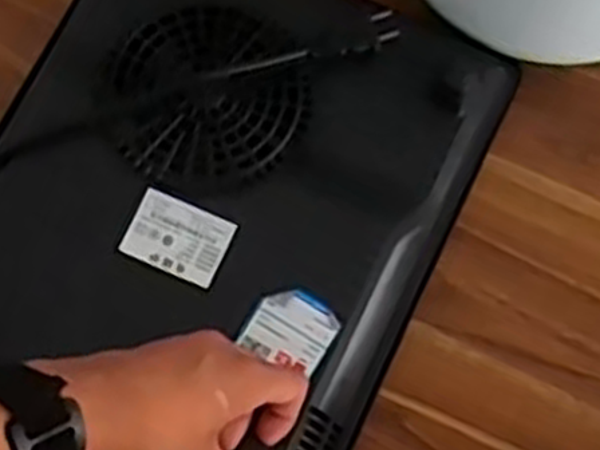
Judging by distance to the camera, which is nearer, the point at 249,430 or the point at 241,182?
the point at 249,430

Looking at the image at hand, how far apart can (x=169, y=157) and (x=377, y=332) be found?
0.511 ft

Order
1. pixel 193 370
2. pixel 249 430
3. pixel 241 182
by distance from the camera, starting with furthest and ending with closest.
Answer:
pixel 241 182 → pixel 249 430 → pixel 193 370

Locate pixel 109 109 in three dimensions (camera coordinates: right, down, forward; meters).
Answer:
(-0.111, -0.067, 0.596)

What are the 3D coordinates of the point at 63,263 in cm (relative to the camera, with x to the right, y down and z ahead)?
(-13.2, 2.1, 56.7)

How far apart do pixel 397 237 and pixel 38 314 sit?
0.21 metres

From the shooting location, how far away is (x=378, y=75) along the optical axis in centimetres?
62.9

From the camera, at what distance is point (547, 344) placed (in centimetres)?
62.9

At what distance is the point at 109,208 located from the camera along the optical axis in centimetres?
57.9

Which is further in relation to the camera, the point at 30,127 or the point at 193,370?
the point at 30,127

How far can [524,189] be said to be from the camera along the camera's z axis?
2.156 ft

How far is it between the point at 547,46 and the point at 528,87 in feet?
0.13

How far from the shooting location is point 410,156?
61.4cm

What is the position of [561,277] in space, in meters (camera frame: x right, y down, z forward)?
(0.157, 0.033, 0.643)

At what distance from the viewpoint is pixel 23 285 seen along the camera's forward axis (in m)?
0.56

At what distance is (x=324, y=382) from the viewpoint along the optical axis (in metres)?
0.56

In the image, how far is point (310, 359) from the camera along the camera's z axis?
56.0 cm

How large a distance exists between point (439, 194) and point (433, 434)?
14.0 cm

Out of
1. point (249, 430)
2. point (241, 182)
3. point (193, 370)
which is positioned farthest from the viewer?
point (241, 182)

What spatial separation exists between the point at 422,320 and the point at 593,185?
0.463ft

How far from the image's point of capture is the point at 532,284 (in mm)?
641

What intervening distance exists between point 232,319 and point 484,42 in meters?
0.23
